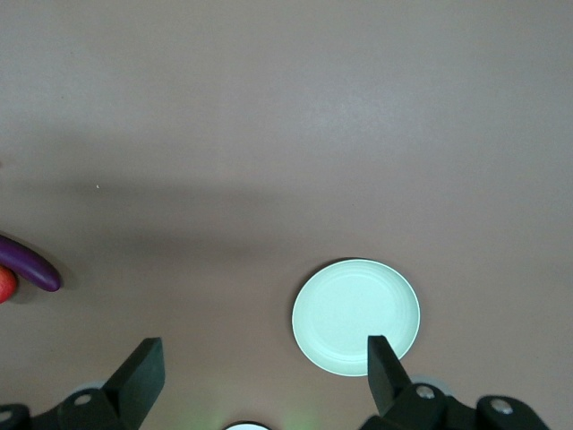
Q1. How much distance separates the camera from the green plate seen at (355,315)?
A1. It's about 62.8 centimetres away.

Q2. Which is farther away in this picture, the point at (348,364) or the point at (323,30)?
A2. The point at (348,364) is the more distant one.

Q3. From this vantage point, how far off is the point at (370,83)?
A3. 55.2 centimetres, roughly.

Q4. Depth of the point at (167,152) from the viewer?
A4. 58.3 centimetres, roughly.

